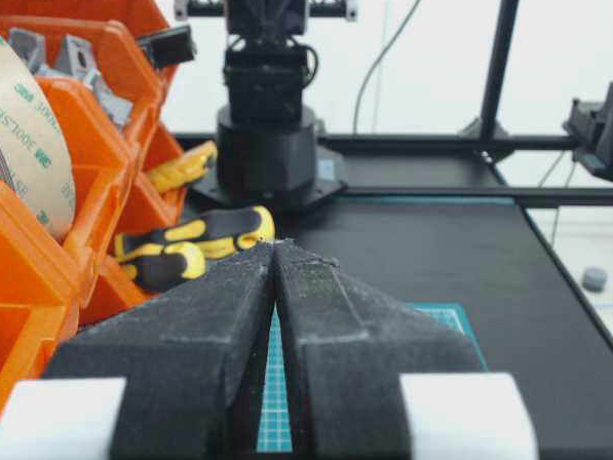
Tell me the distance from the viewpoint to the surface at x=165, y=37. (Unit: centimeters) About 60.2 centimeters.
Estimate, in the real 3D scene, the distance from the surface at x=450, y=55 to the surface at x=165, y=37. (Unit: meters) About 1.415 meters.
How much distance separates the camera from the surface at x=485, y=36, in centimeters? About 185.1 centimeters.
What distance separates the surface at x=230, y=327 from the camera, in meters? About 0.067 meters.
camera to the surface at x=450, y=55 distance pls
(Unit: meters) About 1.871 meters.
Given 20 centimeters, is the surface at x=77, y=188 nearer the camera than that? No.
